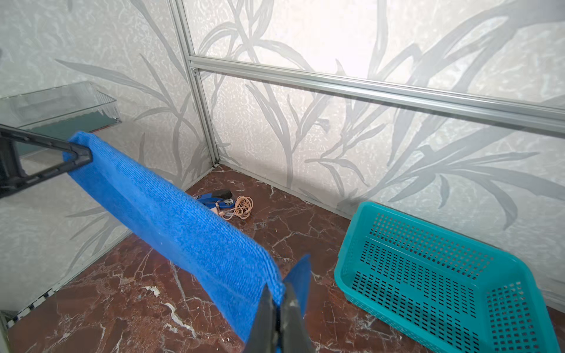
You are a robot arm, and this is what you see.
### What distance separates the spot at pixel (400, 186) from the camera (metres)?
Around 0.550 metres.

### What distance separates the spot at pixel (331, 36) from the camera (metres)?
Around 0.452 metres.

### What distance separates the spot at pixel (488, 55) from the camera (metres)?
Around 0.342 metres.

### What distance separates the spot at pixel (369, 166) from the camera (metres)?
Around 0.570 metres.

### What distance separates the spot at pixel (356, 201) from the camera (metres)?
Around 0.654 metres.

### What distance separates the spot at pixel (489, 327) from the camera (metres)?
Around 0.423 metres.

